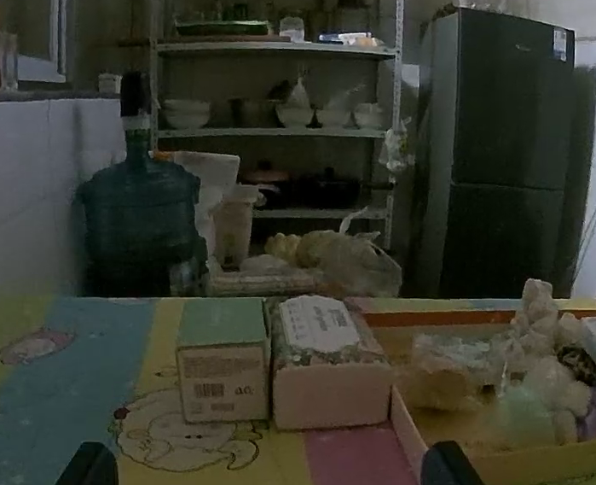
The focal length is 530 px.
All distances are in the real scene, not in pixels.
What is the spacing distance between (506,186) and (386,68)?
2.342 ft

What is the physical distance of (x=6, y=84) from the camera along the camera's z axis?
27.49 inches

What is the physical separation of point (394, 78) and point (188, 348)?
1.945 m

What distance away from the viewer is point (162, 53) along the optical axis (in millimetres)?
2046

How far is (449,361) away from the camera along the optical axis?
38.1cm

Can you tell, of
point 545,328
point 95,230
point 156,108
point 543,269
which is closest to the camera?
point 545,328

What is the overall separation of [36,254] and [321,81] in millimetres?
1718

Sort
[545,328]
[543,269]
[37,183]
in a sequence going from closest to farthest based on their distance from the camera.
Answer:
[545,328]
[37,183]
[543,269]

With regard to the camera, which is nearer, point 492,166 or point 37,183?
point 37,183

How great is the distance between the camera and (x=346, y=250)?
131.1 centimetres

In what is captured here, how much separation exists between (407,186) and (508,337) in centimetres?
199.1

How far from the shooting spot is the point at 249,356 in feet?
1.175

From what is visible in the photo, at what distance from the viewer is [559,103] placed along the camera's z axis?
1.971 m

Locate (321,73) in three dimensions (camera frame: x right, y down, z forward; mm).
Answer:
(107, -760, 2269)

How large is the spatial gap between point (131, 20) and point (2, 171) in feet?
5.463

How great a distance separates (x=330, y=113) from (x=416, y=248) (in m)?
0.732

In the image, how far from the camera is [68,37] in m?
1.215

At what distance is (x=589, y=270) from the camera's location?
2158mm

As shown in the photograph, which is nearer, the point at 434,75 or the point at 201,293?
the point at 201,293

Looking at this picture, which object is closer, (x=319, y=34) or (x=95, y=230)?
(x=95, y=230)

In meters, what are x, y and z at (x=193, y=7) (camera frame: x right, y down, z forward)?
(-0.458, -1.089, 2.198)

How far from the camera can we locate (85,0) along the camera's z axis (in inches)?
55.65

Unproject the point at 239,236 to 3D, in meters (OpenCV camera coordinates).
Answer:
(-0.184, -0.018, 1.637)
